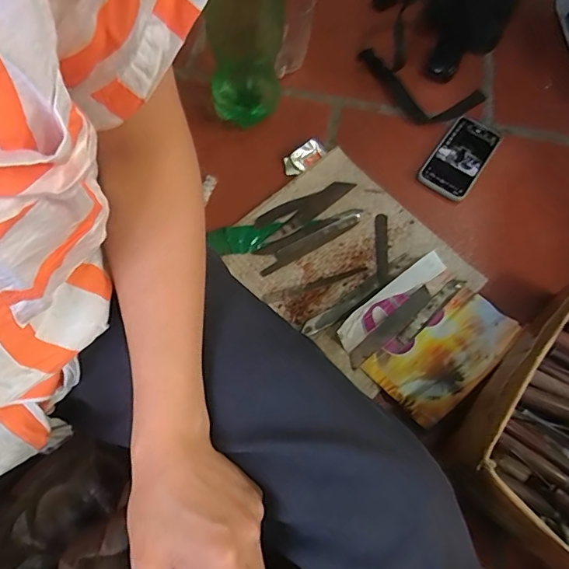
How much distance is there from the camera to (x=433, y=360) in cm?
59.4

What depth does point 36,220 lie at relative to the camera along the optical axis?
0.207 meters

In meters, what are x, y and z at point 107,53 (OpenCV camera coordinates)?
(-0.086, -0.113, 0.226)

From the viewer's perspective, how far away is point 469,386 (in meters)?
0.573

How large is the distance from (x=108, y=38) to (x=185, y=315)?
0.169 meters

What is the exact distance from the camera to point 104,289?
31.6 cm

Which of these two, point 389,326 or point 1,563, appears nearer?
point 1,563

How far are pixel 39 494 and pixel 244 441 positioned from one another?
158 millimetres

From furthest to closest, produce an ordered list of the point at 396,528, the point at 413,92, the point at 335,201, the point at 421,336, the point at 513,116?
the point at 513,116 > the point at 413,92 > the point at 335,201 > the point at 421,336 > the point at 396,528

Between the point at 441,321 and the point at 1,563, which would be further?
the point at 441,321

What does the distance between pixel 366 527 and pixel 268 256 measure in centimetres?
42.4

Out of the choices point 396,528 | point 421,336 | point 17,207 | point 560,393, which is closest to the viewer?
point 17,207

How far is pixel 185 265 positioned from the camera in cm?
31.7

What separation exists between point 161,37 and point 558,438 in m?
0.547

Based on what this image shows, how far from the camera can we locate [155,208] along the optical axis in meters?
0.305

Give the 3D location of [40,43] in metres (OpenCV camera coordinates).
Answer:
(-0.091, -0.090, 0.173)

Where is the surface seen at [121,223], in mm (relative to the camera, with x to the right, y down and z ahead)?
(-107, -40, 303)

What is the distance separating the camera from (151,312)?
1.003 feet

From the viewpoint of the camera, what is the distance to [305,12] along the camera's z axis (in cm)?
72.0

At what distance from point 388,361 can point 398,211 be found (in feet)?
0.752

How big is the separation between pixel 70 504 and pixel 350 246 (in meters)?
0.465

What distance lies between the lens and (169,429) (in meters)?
0.297

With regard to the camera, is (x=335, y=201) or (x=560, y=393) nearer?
(x=560, y=393)
